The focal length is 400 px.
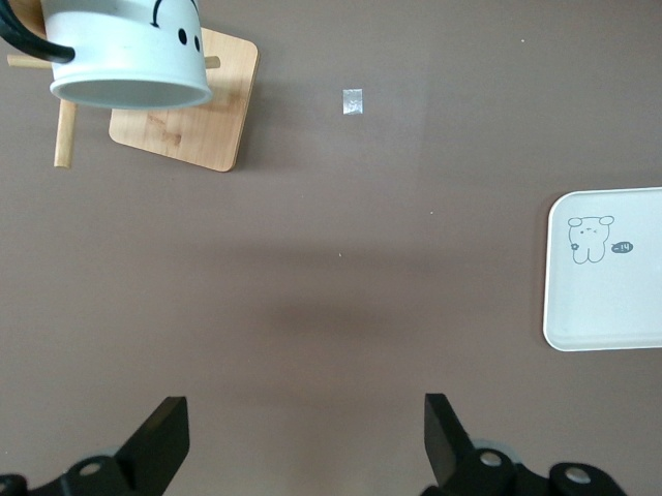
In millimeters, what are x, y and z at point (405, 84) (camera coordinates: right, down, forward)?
(88, -208, 492)

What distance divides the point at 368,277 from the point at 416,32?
1.016 feet

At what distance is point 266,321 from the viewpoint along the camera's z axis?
0.554 m

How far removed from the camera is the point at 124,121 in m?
0.495

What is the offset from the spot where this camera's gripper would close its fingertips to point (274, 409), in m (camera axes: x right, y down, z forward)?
(-0.076, 0.166, 0.416)

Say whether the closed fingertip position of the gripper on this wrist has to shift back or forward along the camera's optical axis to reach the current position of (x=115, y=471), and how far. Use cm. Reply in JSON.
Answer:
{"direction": "back", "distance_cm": 6.2}

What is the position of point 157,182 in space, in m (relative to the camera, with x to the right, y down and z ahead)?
(-0.230, -0.092, 0.521)

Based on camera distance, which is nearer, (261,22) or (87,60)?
(87,60)

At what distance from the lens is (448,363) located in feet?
1.843

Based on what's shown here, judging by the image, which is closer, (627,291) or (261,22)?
(261,22)

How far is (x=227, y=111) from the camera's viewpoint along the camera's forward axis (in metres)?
0.490

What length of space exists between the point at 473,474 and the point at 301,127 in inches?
18.28

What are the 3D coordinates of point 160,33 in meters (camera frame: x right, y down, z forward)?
(-0.099, -0.125, 0.226)

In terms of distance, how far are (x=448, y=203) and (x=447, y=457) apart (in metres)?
0.434

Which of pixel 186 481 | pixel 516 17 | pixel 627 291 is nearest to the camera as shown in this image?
pixel 516 17

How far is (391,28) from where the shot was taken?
1.575 feet

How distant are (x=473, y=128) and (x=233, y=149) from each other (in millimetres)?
301

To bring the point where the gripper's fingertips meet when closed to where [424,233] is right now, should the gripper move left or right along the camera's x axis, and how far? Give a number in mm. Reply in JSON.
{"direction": "right", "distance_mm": 129}

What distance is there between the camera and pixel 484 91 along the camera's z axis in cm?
49.2

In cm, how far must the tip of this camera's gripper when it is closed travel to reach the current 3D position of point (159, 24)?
22.0

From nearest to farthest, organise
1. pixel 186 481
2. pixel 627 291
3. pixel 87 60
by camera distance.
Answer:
pixel 87 60
pixel 627 291
pixel 186 481

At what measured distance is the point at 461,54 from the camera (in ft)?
1.588

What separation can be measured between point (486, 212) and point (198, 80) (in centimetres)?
39.6

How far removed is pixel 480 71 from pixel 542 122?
0.331 ft

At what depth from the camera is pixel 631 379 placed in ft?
1.843

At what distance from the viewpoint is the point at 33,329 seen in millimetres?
563

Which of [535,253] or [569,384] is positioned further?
[569,384]
